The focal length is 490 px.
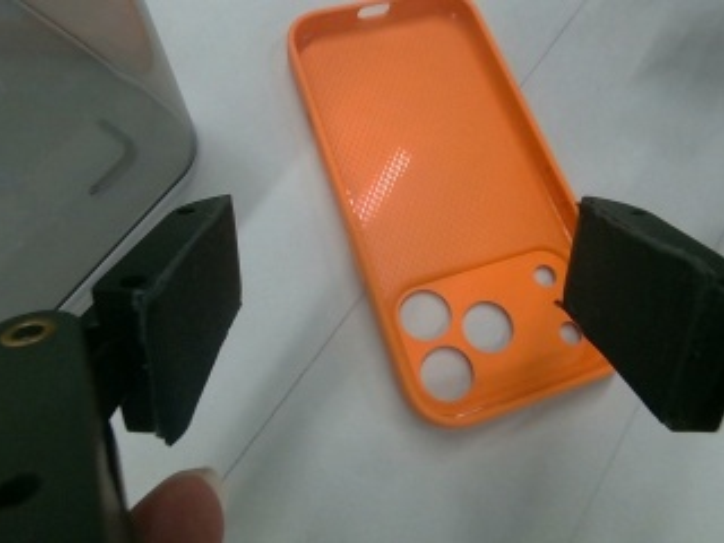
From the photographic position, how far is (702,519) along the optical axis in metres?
0.146

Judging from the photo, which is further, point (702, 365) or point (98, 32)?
point (98, 32)

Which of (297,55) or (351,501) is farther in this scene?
(297,55)

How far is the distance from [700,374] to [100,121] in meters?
0.135

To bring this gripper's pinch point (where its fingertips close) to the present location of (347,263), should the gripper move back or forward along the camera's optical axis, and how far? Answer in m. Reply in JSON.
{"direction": "forward", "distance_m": 0.055}

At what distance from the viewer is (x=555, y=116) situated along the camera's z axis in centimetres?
18.7

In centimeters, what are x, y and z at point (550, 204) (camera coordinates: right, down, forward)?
(6.6, -2.3, 17.1)

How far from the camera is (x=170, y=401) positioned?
8.1 cm

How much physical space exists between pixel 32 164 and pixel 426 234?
0.110 metres

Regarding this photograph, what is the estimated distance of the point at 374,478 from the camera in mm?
144

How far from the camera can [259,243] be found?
0.533ft

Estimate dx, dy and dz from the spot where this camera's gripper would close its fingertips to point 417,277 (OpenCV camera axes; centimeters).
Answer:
(1.1, 0.6, 5.2)

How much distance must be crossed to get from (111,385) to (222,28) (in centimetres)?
15.6

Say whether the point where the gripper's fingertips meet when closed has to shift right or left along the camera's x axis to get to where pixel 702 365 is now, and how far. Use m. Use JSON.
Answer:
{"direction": "right", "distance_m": 0.044}

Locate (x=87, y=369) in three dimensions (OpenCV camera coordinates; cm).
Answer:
(-3.5, 1.3, 6.4)

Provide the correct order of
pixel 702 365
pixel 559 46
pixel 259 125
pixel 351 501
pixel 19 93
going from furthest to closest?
pixel 559 46
pixel 259 125
pixel 351 501
pixel 19 93
pixel 702 365

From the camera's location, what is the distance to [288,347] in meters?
0.153

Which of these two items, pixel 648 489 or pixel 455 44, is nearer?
pixel 648 489

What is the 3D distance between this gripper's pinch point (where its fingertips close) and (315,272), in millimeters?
58

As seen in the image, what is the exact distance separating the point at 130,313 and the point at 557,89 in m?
0.179

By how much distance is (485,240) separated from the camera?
165 millimetres

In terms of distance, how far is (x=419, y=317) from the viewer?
15.9cm

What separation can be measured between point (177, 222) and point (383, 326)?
76 mm

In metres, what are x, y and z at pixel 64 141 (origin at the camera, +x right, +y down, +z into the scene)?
(-0.069, -0.030, 0.115)

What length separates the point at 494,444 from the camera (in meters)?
0.149

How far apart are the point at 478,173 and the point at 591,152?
1.87 inches

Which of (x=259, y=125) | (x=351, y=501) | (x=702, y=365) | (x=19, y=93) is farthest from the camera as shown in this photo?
(x=259, y=125)
